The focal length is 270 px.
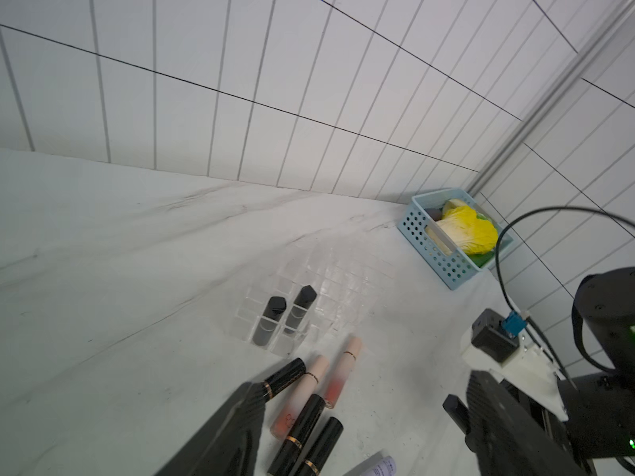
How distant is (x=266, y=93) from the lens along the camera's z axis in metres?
0.445

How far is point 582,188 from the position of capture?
21.80 inches

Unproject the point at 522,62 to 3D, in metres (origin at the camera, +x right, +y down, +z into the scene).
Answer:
(0.441, -0.355, 0.525)

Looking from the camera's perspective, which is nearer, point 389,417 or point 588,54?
point 389,417

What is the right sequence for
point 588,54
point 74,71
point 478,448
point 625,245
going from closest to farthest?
point 478,448, point 74,71, point 625,245, point 588,54

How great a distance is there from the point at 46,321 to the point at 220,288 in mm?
150

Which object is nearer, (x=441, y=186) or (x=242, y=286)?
(x=242, y=286)

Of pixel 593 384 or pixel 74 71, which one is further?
pixel 74 71

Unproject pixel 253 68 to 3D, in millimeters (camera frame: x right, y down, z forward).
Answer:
(-92, -238, 417)

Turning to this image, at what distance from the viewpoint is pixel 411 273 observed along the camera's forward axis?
534 millimetres

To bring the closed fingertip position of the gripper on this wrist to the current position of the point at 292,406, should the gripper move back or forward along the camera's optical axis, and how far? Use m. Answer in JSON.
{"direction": "forward", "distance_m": 0.196}

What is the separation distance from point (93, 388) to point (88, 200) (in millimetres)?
224

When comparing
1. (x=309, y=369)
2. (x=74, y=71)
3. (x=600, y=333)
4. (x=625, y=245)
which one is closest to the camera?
(x=600, y=333)

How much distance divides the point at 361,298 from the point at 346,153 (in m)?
0.293

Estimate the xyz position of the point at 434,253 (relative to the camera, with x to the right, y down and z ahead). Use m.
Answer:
(0.252, 0.031, 0.542)

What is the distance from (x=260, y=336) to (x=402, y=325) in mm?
238

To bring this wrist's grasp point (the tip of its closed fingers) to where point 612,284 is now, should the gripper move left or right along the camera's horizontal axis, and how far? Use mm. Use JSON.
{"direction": "right", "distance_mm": 216}

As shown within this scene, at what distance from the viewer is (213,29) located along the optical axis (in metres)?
0.374

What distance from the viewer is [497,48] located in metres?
0.490

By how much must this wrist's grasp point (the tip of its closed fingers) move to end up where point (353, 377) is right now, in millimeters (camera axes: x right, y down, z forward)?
(38, 122, 256)

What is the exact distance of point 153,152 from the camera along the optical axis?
18.22 inches

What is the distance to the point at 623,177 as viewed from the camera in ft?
1.619

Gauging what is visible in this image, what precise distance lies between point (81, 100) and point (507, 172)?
0.898m

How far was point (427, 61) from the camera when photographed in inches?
18.69

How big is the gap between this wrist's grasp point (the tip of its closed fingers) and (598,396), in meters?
0.239

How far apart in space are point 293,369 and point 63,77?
0.438 meters

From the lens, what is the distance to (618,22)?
1.634 feet
